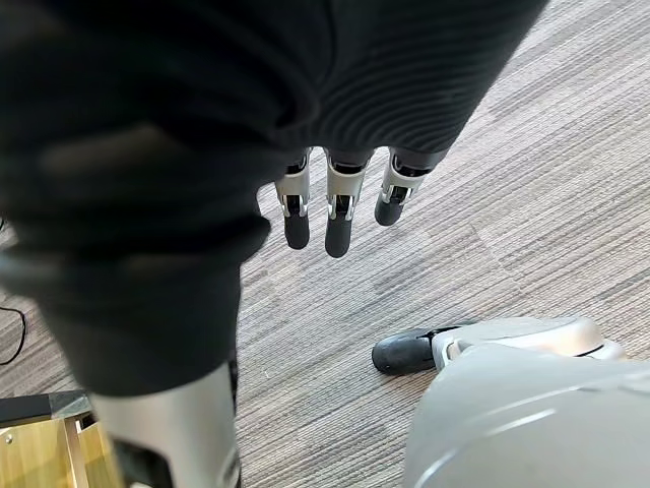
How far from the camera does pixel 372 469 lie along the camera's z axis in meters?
0.493

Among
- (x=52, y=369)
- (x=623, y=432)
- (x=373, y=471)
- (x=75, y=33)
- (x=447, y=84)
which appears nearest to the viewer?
(x=75, y=33)

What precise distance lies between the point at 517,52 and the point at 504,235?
1.181ft

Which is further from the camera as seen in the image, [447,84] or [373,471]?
[373,471]

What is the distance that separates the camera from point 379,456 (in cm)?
49.4

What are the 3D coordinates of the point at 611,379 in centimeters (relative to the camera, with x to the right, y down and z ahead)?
(11.4, 4.8, 11.6)

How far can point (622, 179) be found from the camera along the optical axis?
479 mm

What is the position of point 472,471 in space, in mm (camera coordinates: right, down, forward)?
(54, 75, 105)

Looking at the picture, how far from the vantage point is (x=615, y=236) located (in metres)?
0.465

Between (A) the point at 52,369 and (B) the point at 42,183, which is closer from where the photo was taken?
(B) the point at 42,183

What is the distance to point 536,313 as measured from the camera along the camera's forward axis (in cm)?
47.6

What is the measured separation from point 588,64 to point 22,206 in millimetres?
790

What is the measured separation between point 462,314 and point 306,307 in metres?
0.273

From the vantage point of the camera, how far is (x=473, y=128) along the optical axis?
56.5 centimetres

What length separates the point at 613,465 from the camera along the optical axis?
89 millimetres

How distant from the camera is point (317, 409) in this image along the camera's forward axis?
0.538 metres

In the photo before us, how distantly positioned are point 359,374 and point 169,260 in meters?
0.536

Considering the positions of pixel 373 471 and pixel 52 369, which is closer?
pixel 373 471

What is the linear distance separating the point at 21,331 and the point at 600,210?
1274 mm

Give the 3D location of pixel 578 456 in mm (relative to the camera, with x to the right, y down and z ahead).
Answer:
(82, 64, 94)

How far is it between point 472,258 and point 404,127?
1.670 ft

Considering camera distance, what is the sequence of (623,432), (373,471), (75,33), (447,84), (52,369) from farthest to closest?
1. (52,369)
2. (373,471)
3. (623,432)
4. (447,84)
5. (75,33)

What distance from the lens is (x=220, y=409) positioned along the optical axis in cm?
6.3
